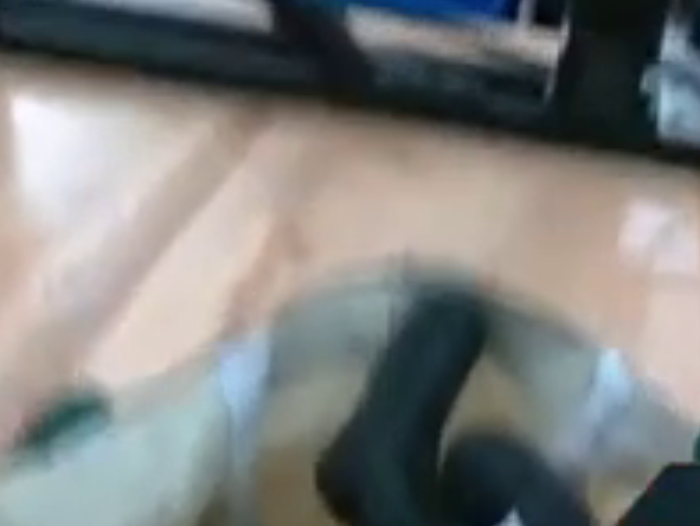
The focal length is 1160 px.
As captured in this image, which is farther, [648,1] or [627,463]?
[648,1]

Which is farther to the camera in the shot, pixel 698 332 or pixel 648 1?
pixel 648 1

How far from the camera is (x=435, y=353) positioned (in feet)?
0.715

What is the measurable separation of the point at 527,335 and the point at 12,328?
0.949 feet

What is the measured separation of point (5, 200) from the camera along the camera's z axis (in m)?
0.553

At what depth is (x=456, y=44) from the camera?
0.719 metres

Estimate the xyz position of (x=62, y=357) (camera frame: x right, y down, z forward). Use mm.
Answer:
(-102, 35, 452)

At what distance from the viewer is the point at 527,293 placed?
0.502 m

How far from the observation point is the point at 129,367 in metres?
0.447

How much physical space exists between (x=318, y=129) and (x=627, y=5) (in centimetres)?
17.8

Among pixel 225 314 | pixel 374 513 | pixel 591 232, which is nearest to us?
pixel 374 513

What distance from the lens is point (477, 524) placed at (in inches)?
7.45

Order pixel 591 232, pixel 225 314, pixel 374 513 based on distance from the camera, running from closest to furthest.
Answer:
1. pixel 374 513
2. pixel 225 314
3. pixel 591 232

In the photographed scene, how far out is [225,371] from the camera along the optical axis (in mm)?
216

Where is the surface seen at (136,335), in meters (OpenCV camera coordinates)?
(-0.078, 0.028, 0.465)

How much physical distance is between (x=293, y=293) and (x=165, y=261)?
0.058m

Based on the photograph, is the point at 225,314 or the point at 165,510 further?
the point at 225,314

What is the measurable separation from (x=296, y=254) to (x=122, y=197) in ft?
0.300

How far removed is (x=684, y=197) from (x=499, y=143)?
4.25 inches

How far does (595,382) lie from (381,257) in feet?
1.010

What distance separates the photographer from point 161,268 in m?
0.510

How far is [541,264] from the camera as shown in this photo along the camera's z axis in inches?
20.66

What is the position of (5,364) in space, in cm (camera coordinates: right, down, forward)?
(-12.0, 3.7, 44.7)
